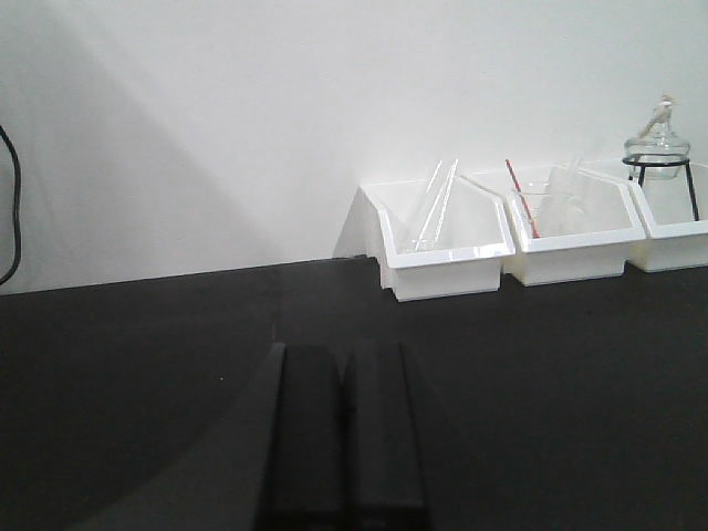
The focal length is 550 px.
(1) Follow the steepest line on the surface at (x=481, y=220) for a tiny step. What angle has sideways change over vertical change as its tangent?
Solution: Around 8 degrees.
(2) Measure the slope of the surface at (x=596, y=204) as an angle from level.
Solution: Around 79 degrees.
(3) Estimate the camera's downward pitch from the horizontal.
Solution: Around 19 degrees.
